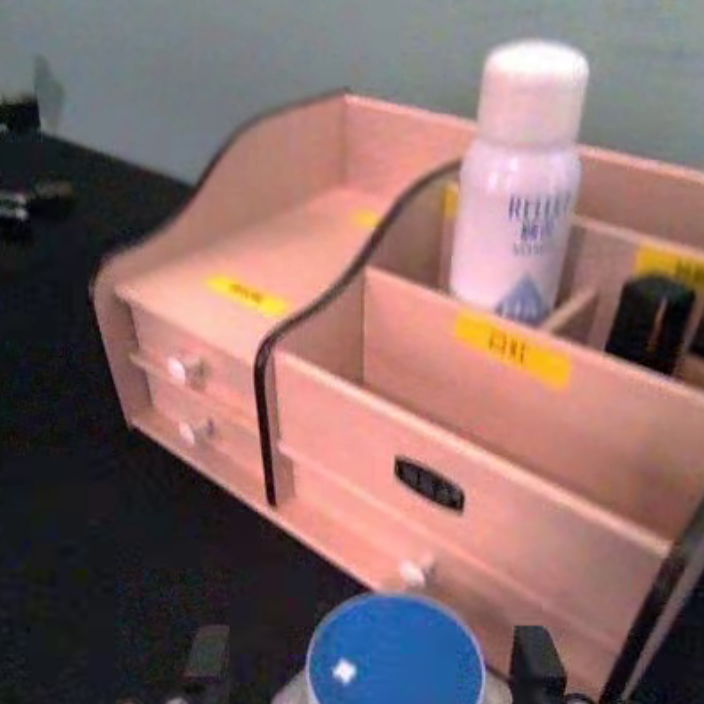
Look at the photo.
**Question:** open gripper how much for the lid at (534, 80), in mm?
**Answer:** In reality, the lid at (534, 80) is 34 mm wide.

